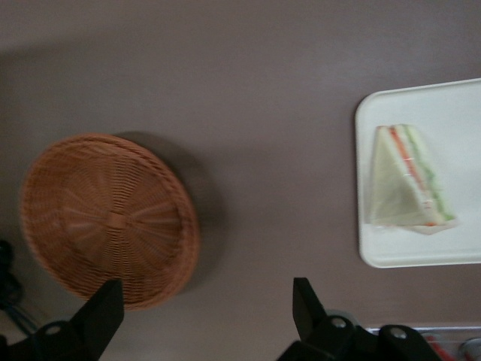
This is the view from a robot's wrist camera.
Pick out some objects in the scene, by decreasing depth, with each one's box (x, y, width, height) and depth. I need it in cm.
- brown wicker basket: [21, 134, 179, 176]; 49.1 cm
- white tray: [355, 78, 126, 190]; 39.5 cm

